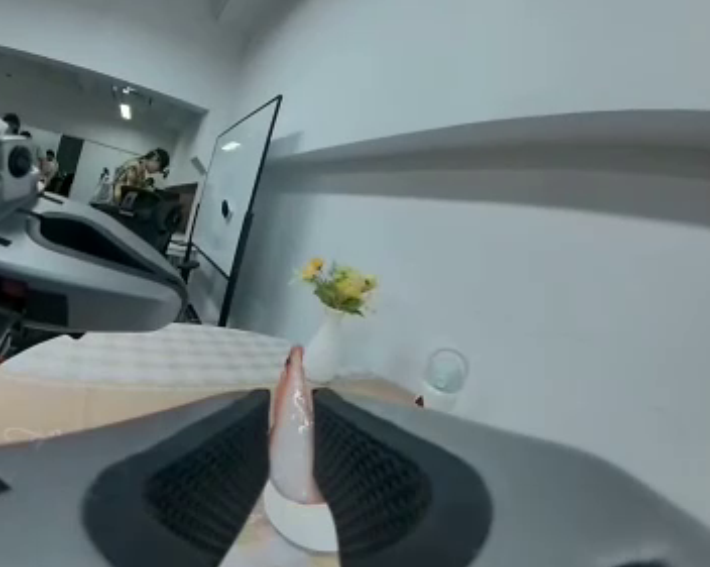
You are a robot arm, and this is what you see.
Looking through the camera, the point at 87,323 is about 11.2 centimeters away.
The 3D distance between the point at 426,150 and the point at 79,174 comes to 560.0 centimeters.
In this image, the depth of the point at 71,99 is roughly 311.8 centimeters.
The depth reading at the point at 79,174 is 355.5 centimeters.
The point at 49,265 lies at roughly 9.5 centimeters from the camera.
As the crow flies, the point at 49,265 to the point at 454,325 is 86.8 centimeters.
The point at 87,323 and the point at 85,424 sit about 41.6 centimeters from each other.
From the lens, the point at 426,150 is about 94.8 centimeters away.
